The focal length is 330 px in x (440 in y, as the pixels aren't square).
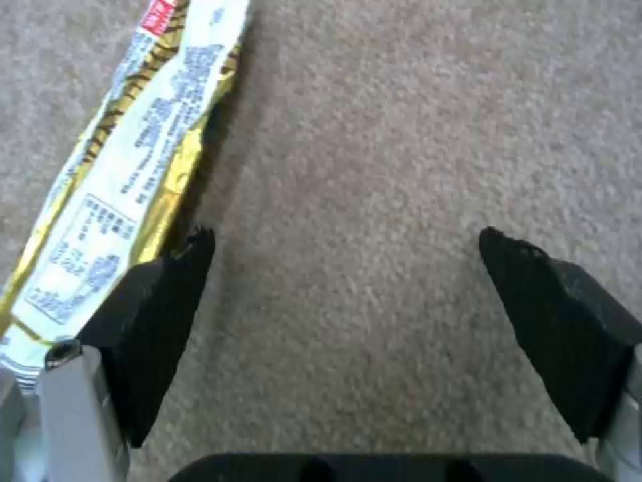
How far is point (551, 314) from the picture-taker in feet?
0.290

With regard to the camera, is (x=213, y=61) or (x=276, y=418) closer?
(x=276, y=418)

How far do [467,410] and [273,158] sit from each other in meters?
0.106

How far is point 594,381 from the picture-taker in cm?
7.6

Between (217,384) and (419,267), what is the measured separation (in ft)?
0.275

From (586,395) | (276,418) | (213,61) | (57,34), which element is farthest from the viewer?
(57,34)

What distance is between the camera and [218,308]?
0.129 meters

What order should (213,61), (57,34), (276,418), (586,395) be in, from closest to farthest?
(586,395)
(276,418)
(213,61)
(57,34)

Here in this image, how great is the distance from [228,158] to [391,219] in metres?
0.074

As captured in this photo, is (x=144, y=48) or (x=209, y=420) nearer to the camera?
(x=209, y=420)

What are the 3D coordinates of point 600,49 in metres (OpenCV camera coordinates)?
(0.120, -0.062, 0.140)

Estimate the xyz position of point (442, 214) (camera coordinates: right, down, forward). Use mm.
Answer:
(48, -8, 131)

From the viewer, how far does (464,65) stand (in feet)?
0.475

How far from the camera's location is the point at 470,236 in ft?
0.418

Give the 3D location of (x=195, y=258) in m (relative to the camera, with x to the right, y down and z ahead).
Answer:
(-0.043, 0.004, 0.111)

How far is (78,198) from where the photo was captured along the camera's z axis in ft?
0.439

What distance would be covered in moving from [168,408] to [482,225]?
131 millimetres

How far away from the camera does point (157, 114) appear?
0.462 feet

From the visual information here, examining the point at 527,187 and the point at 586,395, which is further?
the point at 527,187

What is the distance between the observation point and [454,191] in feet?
0.434

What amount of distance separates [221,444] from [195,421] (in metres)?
0.012

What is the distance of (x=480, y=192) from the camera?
131mm
